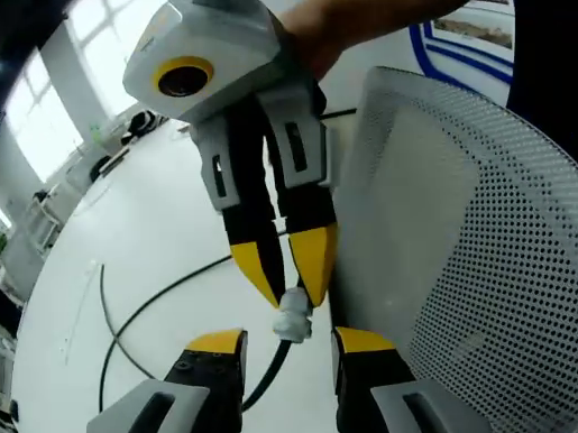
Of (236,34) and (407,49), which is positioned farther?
(407,49)

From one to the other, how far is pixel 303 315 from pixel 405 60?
2416 millimetres

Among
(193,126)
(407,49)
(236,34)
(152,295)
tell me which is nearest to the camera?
(236,34)

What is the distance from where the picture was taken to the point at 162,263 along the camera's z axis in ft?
1.270

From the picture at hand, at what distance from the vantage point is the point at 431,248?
0.161 meters

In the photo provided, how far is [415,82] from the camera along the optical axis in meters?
0.142

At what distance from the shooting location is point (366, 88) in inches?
7.64

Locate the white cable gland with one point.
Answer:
[294,319]

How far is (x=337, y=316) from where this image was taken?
0.261 m

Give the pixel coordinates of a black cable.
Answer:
(153,297)

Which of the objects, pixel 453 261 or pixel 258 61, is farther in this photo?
pixel 453 261

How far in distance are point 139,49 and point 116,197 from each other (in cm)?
83.2

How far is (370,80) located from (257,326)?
296mm

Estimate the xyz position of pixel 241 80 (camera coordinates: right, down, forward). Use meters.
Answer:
(-0.022, -0.064, 0.096)

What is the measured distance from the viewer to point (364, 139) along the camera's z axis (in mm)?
222

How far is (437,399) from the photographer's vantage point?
0.139ft

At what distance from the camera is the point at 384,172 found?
0.212 m

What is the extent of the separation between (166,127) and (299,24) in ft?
4.114

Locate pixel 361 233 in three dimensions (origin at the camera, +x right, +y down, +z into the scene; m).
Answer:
(0.081, 0.019, 0.253)
